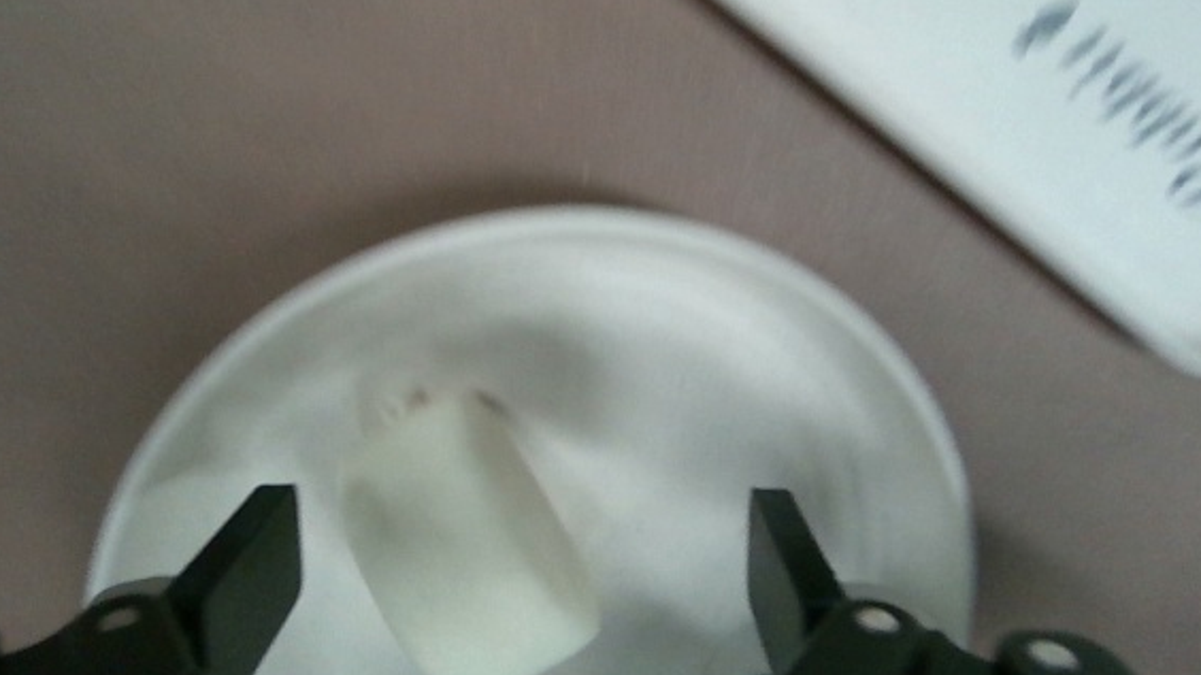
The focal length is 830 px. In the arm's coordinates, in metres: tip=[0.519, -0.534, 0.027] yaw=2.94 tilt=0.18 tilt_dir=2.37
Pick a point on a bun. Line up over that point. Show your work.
Bun: at (467, 552)
Where the gripper would land: (521, 532)
Error right in the picture ≈ -0.011 m
Error up in the picture ≈ -0.002 m
Picture right, in the arm's axes = (cos(yaw), sin(yaw)) = (cos(2.94), sin(2.94)) = (-0.980, 0.200)
Picture up, in the arm's axes = (-sin(yaw), cos(yaw)) = (-0.200, -0.980)
Move = error right * picture right + error up * picture up = -0.011 * (-0.980, 0.200) + (-0.002) * (-0.200, -0.980) = (0.011, 0.000) m
Goal = tip + move = (0.519, -0.534) + (0.011, 0.000) = (0.530, -0.534) m
Distance to move = sqrt(0.011^2 + 0.000^2) = 0.011 m
Lined up already (within 0.02 m)? 0.011 < 0.02, so yes
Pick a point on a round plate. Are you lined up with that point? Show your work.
Round plate: at (739, 373)
Where the gripper would land: (521, 532)
Error right in the picture ≈ 0.055 m
Error up in the picture ≈ 0.022 m
Picture right, in the arm's axes = (cos(yaw), sin(yaw)) = (cos(2.94), sin(2.94)) = (-0.980, 0.200)
Picture up, in the arm's axes = (-sin(yaw), cos(yaw)) = (-0.200, -0.980)
Move = error right * picture right + error up * picture up = 0.055 * (-0.980, 0.200) + 0.022 * (-0.200, -0.980) = (-0.058, -0.011) m
Goal = tip + move = (0.519, -0.534) + (-0.058, -0.011) = (0.461, -0.545) m
Distance to move = sqrt((-0.058)^2 + (-0.011)^2) = 0.059 m
Lined up (within 0.02 m)? 0.059 >= 0.02, so no
